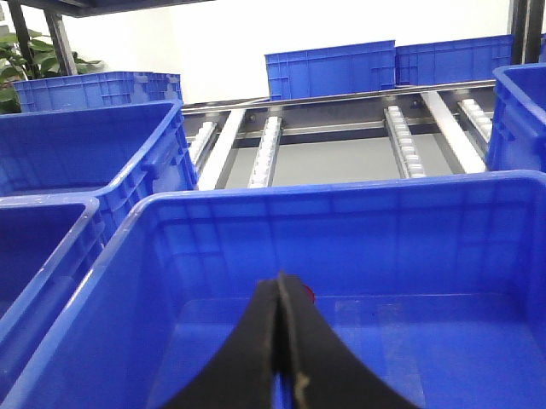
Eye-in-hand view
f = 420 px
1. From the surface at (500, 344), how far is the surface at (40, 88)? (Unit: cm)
I'd say 160.9 centimeters.
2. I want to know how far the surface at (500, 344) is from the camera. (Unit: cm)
The depth is 42.9 centimeters.
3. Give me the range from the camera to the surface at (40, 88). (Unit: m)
About 1.506 meters from the camera.
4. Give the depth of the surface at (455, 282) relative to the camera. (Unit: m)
The depth is 0.481 meters.
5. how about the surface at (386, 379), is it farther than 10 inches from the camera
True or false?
True.
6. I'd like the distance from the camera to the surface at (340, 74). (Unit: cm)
It's 132.4 centimeters away.
